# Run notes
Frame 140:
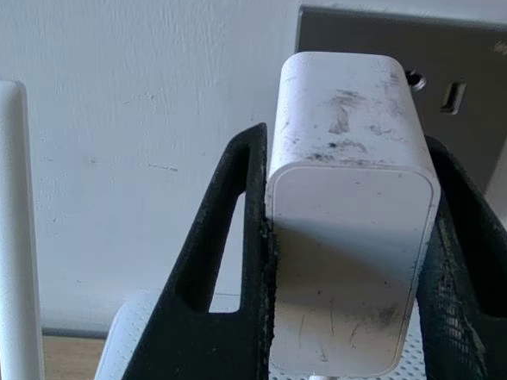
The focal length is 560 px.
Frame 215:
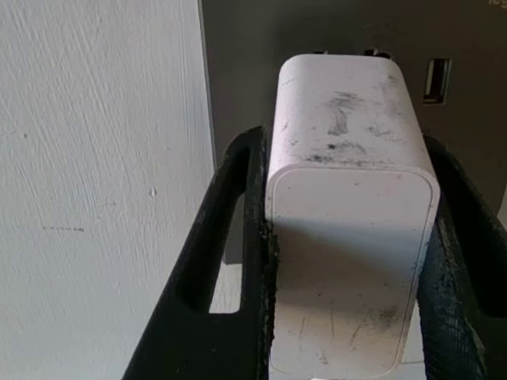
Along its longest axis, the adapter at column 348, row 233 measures seven centimetres.
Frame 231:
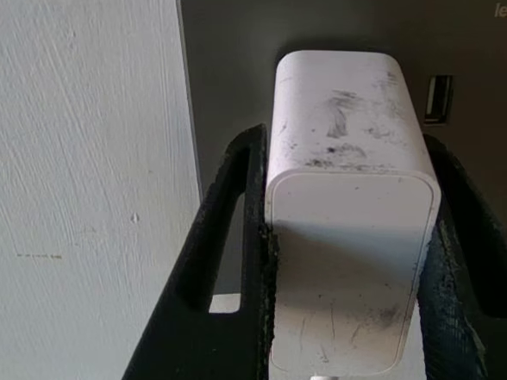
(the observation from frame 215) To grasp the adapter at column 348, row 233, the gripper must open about three centimetres.
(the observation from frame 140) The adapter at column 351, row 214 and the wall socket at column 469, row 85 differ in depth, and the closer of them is the adapter.
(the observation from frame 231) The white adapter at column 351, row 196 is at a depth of ten centimetres.
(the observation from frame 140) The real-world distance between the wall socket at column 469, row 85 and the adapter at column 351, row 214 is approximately thirteen centimetres.
